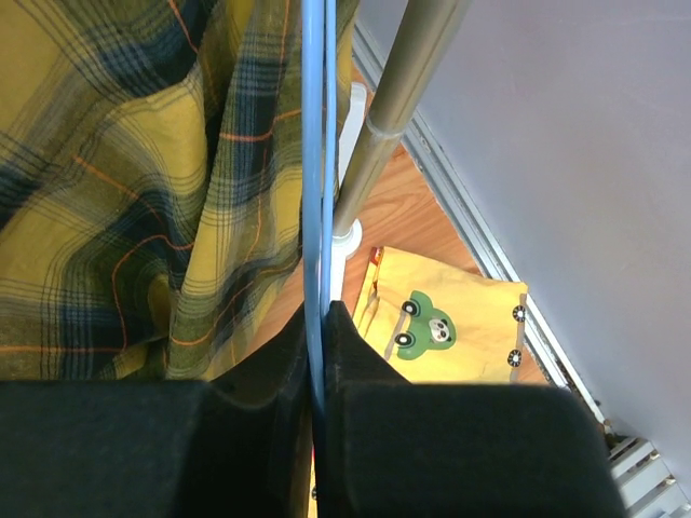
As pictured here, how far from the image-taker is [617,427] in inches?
19.60

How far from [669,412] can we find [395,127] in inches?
16.80

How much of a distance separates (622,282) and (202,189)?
1.254 feet

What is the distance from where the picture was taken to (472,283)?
1.515 feet

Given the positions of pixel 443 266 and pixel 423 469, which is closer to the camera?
pixel 423 469

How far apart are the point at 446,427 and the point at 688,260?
1.281ft

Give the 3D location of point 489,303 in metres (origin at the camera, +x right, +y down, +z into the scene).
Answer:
(0.160, 0.052, 0.456)

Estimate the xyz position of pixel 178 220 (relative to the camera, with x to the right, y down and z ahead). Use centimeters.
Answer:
(-9.1, -2.0, 23.4)

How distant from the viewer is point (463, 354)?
43.9 centimetres

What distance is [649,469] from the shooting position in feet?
1.500

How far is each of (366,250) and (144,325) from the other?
0.847 feet

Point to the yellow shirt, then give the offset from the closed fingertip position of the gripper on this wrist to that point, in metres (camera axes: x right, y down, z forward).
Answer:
(130, 194), offset (-0.107, -0.052, 0.073)

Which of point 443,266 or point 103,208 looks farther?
point 443,266

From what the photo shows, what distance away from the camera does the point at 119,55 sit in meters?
0.160

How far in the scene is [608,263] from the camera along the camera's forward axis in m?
0.397

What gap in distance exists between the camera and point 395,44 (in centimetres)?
17.4

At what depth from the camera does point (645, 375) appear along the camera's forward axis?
1.391 ft

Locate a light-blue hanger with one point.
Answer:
[315, 163]

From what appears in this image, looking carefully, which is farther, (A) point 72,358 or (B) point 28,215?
(A) point 72,358
